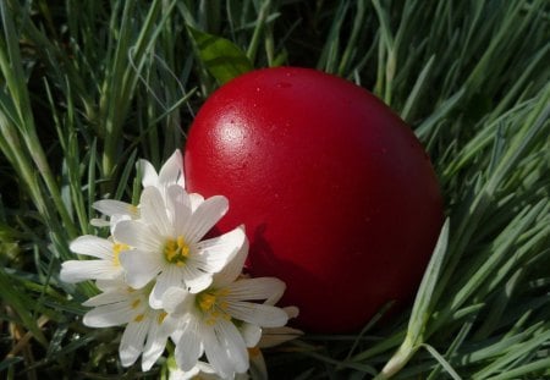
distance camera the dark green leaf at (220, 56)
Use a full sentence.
The dark green leaf at (220, 56) appears at a camera distance of 0.28 m.
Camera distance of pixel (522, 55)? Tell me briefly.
Pixel (522, 55) sits 0.30 m from the camera.
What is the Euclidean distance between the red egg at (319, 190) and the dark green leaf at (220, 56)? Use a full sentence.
Measured in 3D, the distance from the red egg at (319, 190) to the dark green leaf at (220, 56) is 0.06 m.
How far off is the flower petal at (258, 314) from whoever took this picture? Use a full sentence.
The distance between the lens and the flower petal at (258, 314) is 0.23 m.
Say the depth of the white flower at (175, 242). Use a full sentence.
Measured from the camera, the white flower at (175, 242) is 0.23 m away.
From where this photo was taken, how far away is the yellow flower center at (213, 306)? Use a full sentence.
From where the picture was taken, the yellow flower center at (213, 306) is about 0.23 m away.
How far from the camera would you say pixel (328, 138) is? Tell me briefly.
The camera is separated from pixel (328, 138) by 0.23 m.
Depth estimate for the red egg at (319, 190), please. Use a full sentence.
The distance between the lens and the red egg at (319, 190) is 0.23 m.
